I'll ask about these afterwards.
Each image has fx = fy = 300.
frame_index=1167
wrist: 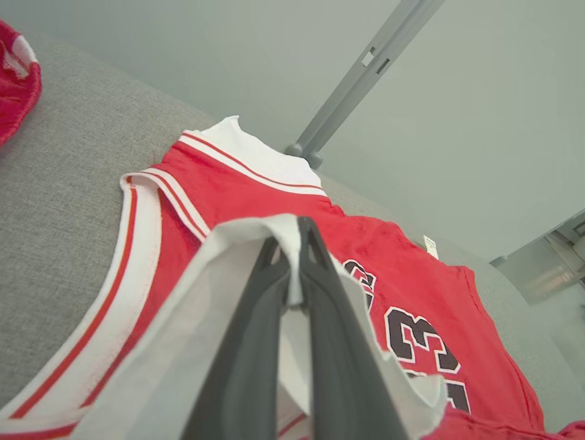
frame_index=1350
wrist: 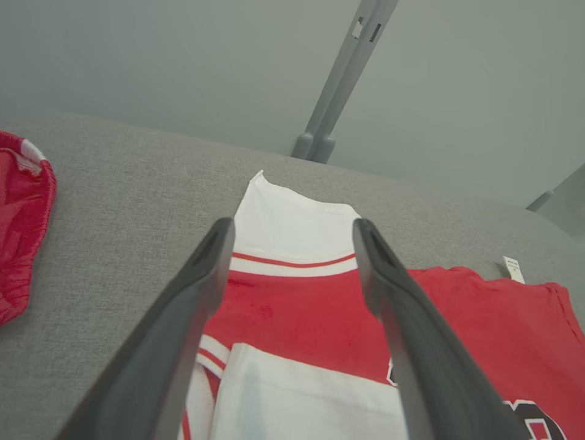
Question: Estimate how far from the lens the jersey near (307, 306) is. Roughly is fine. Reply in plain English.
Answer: The camera is 9 in from the jersey near (307, 306).

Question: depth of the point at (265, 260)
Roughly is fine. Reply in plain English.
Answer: Looks like 9 in.

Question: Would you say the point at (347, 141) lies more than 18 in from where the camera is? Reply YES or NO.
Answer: YES.

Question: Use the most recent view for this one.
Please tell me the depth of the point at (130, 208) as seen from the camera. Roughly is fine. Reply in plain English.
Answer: Approximately 9 in.

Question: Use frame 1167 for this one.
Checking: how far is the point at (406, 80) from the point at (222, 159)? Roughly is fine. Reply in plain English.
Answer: About 19 in apart.

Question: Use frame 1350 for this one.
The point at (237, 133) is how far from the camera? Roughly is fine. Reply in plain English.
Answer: I'd say 25 in.

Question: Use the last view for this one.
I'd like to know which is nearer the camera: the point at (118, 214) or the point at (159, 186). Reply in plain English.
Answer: Pretty sure it's the point at (118, 214).

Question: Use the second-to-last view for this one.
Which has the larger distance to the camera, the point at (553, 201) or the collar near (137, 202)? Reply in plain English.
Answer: My answer is the point at (553, 201).

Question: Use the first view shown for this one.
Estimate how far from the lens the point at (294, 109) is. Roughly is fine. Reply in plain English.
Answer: Around 25 in.

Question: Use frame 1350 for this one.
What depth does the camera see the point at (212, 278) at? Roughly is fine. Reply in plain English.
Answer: The depth is 3 in.

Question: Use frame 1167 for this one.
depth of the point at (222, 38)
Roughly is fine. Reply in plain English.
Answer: Its depth is about 20 in.

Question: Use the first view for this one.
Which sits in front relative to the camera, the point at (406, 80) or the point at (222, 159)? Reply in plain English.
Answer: The point at (222, 159), by the look of it.

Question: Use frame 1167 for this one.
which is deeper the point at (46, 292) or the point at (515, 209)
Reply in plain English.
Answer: The point at (515, 209), I'd say.

